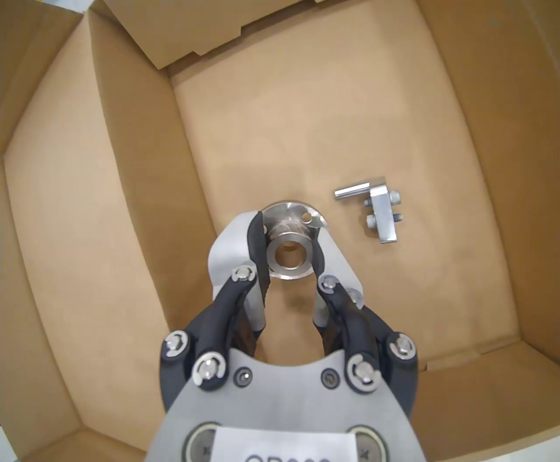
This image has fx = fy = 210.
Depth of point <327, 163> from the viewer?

Depth: 0.149m.

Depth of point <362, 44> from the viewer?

Depth: 0.138m.

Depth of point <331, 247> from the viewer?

Depth: 0.112m.

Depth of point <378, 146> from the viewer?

Depth: 0.141m.

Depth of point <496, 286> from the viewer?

Depth: 0.132m.

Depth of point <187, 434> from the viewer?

Depth: 0.050m.

